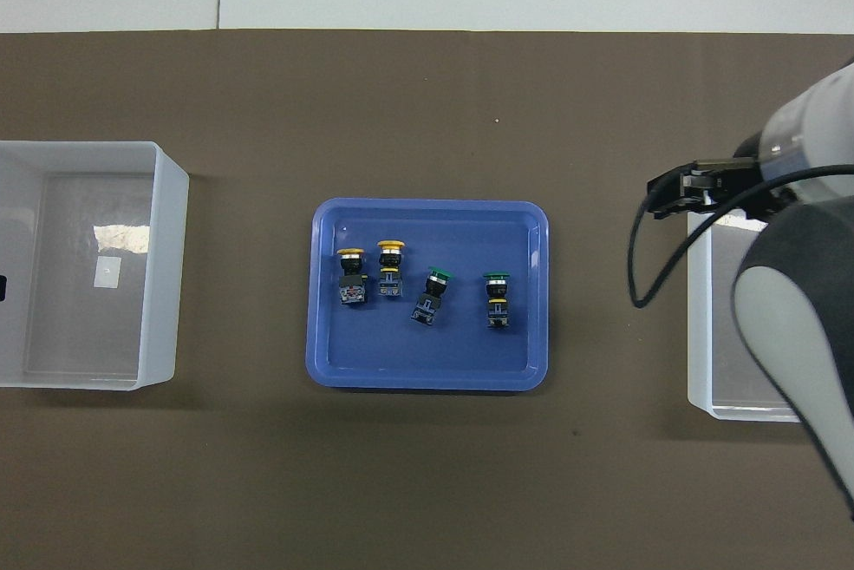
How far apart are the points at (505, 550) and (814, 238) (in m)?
0.672
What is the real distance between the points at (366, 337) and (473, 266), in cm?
18.4
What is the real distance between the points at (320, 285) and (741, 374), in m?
0.609
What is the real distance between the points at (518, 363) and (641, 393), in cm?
18.0
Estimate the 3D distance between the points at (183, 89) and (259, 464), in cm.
56.1
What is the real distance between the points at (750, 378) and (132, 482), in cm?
87.2
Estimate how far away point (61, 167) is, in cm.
87.6
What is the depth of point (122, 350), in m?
0.839
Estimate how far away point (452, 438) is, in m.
0.838
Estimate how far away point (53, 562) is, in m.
0.810
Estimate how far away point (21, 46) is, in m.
0.911
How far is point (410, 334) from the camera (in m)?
0.848
